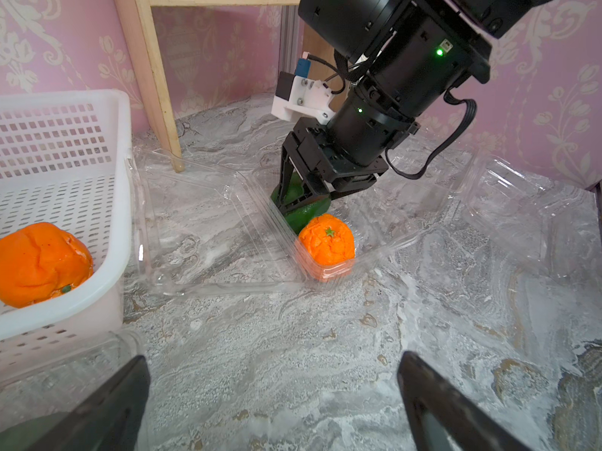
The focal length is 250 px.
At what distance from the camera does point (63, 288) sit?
192mm

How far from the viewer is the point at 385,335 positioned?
0.821 ft

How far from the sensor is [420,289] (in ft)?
0.963

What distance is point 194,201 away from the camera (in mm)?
350

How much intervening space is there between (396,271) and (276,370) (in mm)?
171

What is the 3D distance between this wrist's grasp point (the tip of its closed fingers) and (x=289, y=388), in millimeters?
135

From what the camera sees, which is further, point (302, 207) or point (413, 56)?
point (302, 207)

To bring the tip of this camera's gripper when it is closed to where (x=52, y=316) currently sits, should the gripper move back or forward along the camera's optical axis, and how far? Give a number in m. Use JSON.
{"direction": "forward", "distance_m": 0.023}

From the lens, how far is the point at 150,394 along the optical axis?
0.189m

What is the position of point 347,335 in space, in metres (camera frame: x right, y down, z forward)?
(0.042, 0.097, 0.245)

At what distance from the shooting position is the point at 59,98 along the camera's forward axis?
0.305 metres

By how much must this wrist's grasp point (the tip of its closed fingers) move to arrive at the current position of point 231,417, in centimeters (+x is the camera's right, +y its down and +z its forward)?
(-4.3, 8.7, 9.3)

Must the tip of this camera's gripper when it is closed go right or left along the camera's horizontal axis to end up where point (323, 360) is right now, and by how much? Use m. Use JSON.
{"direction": "right", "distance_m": 0.028}

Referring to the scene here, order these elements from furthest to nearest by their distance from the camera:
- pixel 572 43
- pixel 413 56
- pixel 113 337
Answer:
1. pixel 572 43
2. pixel 113 337
3. pixel 413 56

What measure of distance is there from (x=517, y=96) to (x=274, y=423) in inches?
25.99

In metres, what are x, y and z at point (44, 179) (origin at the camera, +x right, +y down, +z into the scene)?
(-0.374, -0.062, 0.330)

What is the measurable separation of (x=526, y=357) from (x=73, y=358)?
1.311ft

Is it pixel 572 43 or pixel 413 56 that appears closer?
pixel 413 56

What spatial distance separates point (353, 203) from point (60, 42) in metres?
0.500

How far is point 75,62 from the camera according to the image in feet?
1.204

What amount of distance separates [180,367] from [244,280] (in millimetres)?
95

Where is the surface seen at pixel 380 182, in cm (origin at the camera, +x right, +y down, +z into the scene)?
(12.7, -6.7, 43.2)

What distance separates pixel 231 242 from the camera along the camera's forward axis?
30.5 centimetres

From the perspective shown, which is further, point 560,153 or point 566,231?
point 560,153

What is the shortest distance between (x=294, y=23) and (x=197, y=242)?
2.130ft

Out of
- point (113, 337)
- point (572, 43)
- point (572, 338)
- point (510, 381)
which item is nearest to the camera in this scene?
point (113, 337)

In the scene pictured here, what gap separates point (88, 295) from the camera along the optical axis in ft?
0.419
